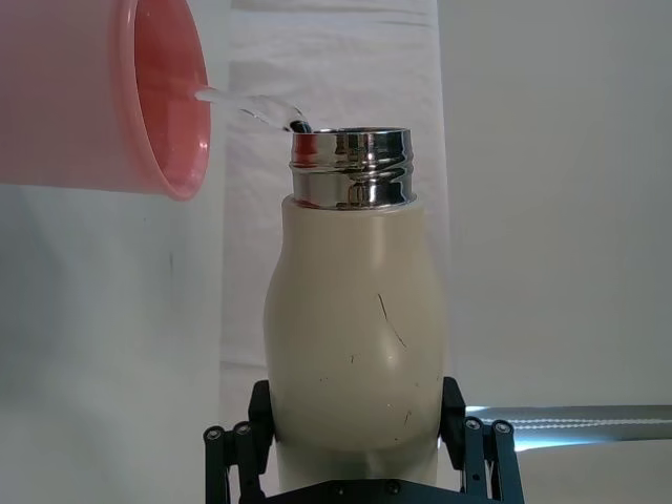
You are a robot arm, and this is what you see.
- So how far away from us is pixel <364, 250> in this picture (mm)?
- Its depth is about 125 mm.
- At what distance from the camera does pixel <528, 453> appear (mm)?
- I'd estimate 778 mm.
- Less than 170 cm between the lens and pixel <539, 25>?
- yes
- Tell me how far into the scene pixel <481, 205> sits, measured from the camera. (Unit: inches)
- It's about 31.8 in away.
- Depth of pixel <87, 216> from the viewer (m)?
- I'd say 0.221 m.
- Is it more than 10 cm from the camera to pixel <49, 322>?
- yes
